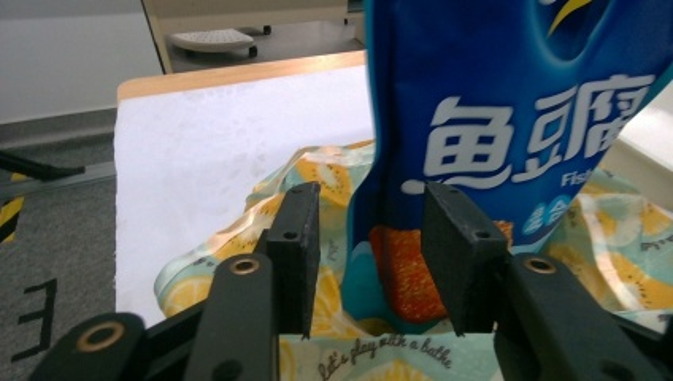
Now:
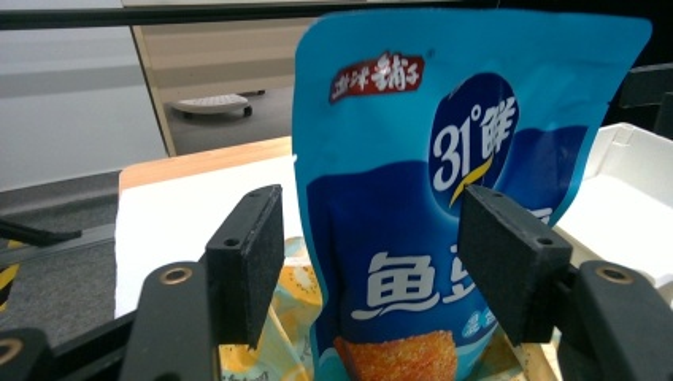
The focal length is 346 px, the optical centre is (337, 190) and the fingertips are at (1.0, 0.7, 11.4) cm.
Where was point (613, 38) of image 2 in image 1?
out of view
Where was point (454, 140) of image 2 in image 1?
out of view
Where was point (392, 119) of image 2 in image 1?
out of view
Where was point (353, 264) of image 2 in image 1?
[414, 110]
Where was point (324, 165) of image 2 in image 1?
out of view
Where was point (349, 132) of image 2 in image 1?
out of view
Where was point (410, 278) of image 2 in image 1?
[480, 140]
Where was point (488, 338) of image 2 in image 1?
[546, 238]
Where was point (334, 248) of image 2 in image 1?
[392, 85]
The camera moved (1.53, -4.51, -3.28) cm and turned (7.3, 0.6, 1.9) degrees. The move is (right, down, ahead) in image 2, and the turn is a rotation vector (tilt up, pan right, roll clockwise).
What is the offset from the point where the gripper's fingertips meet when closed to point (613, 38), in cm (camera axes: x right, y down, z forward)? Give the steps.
In image 1: out of view, so can't triangulate
Depth ≈ 15.5 cm
Right of the camera ≈ 12.5 cm
Down from the camera ≈ -6.9 cm
Offset = (right, down, depth) − fingertips = (12.5, -6.9, 15.5) − (1.0, 0.7, 11.4) = (11.5, -7.6, 4.1) cm
Between the fingers? no
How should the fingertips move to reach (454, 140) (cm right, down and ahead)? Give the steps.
In image 1: out of view, so can't triangulate
Depth ≈ 14.2 cm
Right of the camera = (x − centre x) × depth ÷ focal length = (454 − 337) × 14.2 ÷ 346 = 4.8 cm
Down from the camera = (y − centre y) × depth ÷ focal length = (140 − 190) × 14.2 ÷ 346 = -2.1 cm
Offset = (right, down, depth) − fingertips = (4.8, -2.1, 14.2) − (1.0, 0.7, 11.4) = (3.8, -2.8, 2.8) cm
Between the fingers? no
